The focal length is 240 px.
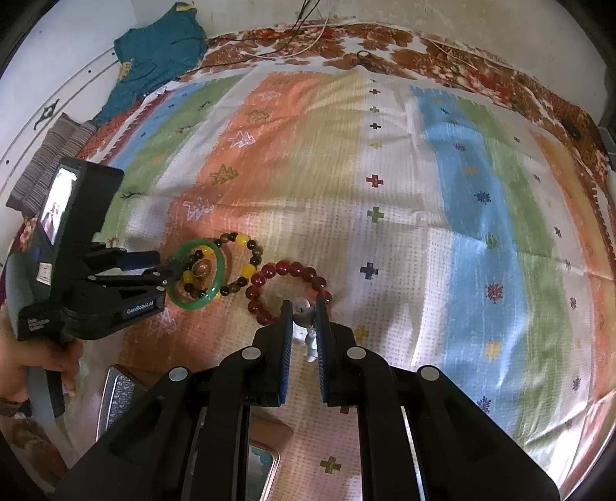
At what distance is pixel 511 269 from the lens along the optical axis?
19.1 centimetres

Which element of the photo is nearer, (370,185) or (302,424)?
(302,424)

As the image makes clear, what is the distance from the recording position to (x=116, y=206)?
26.3cm

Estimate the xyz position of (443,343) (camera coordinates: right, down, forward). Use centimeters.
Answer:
(12.0, 8.1, 17.3)

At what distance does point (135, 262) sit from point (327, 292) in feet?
0.630

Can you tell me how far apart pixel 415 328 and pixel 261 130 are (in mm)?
325

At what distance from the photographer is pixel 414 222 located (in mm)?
215

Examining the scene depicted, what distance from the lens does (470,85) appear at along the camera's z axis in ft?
1.304

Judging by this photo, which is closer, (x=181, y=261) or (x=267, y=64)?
(x=181, y=261)

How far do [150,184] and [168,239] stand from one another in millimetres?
118

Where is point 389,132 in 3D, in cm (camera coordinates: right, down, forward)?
(11.7, -17.1, 29.4)

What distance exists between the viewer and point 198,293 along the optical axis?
0.212 meters

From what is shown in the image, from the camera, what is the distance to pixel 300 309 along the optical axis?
0.125 metres

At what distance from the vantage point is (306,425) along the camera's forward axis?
0.502 ft

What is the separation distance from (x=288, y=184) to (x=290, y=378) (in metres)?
0.196

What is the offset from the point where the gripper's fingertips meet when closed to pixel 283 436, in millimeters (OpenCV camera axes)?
(-19, 101, 8)

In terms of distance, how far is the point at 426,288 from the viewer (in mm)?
192

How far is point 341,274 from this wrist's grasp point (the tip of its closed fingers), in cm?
8.8

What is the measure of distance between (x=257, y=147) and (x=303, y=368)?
0.276 meters

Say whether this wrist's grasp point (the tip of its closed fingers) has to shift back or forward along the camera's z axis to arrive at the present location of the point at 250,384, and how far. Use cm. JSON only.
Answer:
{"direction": "back", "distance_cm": 6.3}

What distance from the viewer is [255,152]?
295mm

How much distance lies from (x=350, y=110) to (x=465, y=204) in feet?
0.748

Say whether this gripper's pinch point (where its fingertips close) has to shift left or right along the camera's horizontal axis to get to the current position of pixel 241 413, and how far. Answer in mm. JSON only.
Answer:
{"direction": "left", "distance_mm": 18}

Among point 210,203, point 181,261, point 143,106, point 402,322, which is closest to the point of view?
point 402,322

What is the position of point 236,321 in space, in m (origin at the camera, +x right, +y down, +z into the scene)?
(-0.064, 0.062, 0.200)

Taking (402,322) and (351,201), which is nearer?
(402,322)

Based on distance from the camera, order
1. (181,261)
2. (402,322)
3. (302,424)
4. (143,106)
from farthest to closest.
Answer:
1. (143,106)
2. (181,261)
3. (402,322)
4. (302,424)
